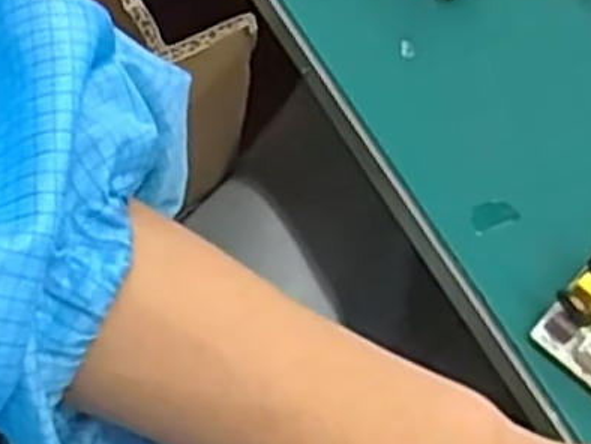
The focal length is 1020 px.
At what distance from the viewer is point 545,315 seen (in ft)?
1.09

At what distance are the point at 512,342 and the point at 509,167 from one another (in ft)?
0.21

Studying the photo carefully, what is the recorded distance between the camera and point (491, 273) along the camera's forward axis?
13.40 inches

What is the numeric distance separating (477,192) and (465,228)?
1.4cm

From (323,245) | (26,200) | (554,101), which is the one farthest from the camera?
(323,245)

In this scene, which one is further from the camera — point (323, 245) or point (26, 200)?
point (323, 245)

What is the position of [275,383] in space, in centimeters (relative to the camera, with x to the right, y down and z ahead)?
(-0.6, 4.3, 27.7)

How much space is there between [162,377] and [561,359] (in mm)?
130

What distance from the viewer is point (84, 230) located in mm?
273

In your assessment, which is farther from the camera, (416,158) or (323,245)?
(323,245)

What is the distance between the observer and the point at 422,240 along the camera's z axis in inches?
13.61

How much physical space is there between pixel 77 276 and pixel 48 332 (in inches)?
0.65

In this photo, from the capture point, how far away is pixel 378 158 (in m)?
0.36

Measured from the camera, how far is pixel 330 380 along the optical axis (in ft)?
0.93

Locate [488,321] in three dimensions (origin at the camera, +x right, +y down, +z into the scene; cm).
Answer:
(6.1, 3.2, 33.4)

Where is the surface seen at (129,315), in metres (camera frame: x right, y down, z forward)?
(-0.045, 0.025, 0.273)

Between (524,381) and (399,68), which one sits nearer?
(524,381)

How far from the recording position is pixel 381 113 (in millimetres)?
366

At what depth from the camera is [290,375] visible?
279mm

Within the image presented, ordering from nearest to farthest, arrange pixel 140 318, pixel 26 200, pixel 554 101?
pixel 26 200, pixel 140 318, pixel 554 101

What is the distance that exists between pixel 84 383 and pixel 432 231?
0.13 metres

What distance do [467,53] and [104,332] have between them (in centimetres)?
17.9

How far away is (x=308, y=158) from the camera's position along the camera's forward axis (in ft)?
1.53
